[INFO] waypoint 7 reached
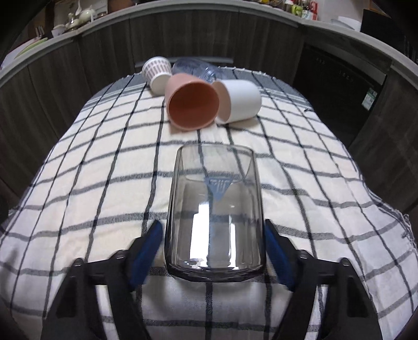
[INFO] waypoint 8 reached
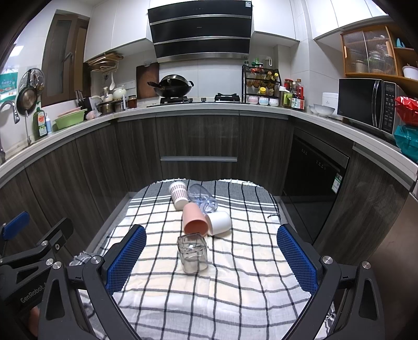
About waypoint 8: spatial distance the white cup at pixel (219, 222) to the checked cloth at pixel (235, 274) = 16.0 centimetres
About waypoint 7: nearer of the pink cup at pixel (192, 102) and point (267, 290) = Point (267, 290)
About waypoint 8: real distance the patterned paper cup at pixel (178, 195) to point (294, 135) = 91.4 centimetres
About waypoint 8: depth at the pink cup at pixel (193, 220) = 43.8 centimetres
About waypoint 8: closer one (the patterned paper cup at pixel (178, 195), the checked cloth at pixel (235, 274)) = The checked cloth
